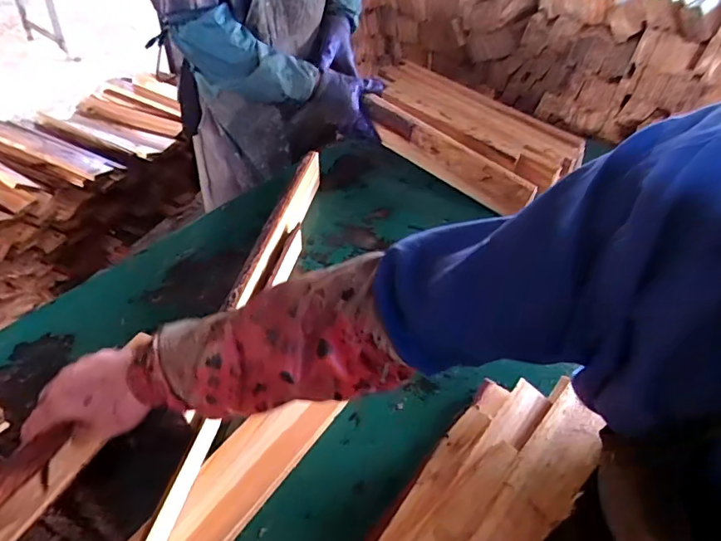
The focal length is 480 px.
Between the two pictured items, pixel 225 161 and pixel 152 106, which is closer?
pixel 225 161

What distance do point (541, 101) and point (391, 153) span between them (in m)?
0.52

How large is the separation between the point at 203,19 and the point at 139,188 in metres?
1.06

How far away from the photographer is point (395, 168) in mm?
996

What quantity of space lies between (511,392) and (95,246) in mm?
1551

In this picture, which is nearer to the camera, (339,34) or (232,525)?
(232,525)

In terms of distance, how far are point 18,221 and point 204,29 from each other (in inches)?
35.56

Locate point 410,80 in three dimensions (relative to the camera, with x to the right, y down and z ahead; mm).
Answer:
(119, -449, 1132)

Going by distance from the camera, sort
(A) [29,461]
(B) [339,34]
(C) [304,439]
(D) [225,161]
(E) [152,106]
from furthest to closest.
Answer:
(E) [152,106] → (D) [225,161] → (B) [339,34] → (C) [304,439] → (A) [29,461]

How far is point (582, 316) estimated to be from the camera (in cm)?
29.3

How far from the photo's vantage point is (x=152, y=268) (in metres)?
0.76

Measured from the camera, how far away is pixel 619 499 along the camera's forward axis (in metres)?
0.39

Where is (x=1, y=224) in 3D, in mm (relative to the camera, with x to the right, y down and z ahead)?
(-971, -125, 1294)

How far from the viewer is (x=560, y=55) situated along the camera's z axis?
1.17m

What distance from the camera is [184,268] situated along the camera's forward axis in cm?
76.5

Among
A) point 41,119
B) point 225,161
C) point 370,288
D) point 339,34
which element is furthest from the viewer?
point 41,119

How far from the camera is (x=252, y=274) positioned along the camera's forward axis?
66.5 centimetres

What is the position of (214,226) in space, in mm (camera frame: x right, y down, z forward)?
(-262, -80, 860)

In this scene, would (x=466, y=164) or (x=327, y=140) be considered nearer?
(x=466, y=164)

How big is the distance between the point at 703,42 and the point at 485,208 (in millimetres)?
558

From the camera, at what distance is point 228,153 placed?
1.12 meters

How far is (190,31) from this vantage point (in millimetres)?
835

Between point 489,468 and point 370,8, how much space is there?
1.41m
